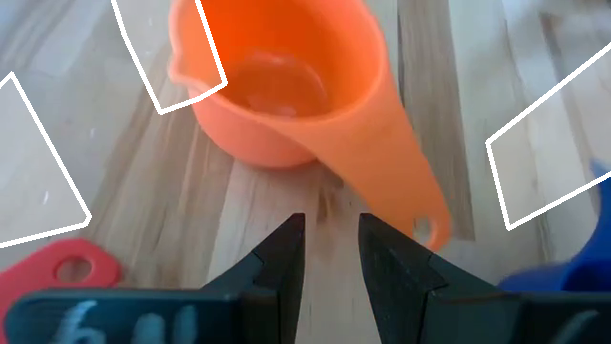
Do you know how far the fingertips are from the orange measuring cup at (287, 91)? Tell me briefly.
93 mm away.
